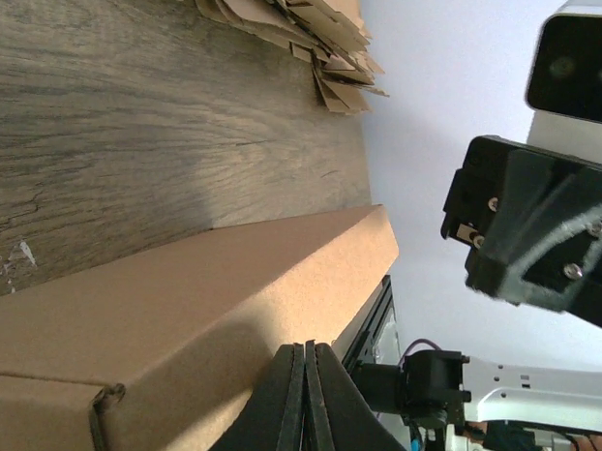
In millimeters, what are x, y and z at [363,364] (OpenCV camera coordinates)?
(90, 201, 546)

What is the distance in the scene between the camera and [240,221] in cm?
32.2

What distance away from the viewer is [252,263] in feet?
0.428

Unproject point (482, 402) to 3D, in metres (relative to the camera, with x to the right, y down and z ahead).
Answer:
(0.208, 0.202, 0.428)

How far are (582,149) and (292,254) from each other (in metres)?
0.154

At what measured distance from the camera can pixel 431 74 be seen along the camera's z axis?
68.1 centimetres

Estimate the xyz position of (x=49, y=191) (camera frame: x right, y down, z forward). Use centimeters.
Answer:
(-11.9, -1.6, 17.8)

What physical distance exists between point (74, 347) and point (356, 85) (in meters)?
0.497

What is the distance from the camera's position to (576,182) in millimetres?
156

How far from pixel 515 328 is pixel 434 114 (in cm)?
44.3

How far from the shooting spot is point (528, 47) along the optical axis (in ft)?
2.023

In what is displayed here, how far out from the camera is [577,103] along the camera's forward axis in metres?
0.162

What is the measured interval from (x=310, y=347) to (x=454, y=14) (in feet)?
2.396

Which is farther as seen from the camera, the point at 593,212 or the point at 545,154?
the point at 545,154

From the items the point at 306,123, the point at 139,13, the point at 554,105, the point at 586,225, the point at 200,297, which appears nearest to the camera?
the point at 200,297

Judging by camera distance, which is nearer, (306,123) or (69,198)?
(69,198)

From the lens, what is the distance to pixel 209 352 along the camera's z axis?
7.7 centimetres

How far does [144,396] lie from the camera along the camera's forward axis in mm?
62

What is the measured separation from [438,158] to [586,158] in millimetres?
548

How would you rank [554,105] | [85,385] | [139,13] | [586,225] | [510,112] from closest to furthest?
1. [85,385]
2. [586,225]
3. [554,105]
4. [139,13]
5. [510,112]

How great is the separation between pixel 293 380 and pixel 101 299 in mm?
77

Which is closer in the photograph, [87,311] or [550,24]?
[87,311]

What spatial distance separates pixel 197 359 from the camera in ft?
0.241
